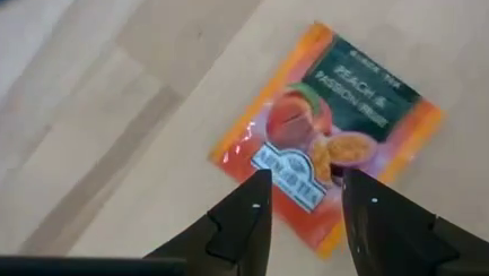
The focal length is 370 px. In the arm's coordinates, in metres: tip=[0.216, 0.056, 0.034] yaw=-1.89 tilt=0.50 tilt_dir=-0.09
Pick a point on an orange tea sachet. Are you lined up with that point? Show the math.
Orange tea sachet: pixel (328, 136)
Spot straight below the gripper: (299, 182)
Offset right in the picture ≈ 0.012 m
Offset up in the picture ≈ 0.019 m
Picture right, in the arm's axes = (cos(yaw), sin(yaw)) = (cos(-1.89), sin(-1.89)) = (-0.314, -0.949)
Picture up, in the arm's axes = (-sin(yaw), cos(yaw)) = (0.949, -0.314)
Move = offset right × picture right + offset up × picture up = 0.012 × (-0.314, -0.949) + 0.019 × (0.949, -0.314) = (0.014, -0.017) m
Goal = tip + move = (0.216, 0.056) + (0.014, -0.017) = (0.230, 0.039) m
Distance to move = √(0.014² + (-0.017)²) = 0.022 m
Lined up (within 0.02 m)? 0.022 ≥ 0.02, so no
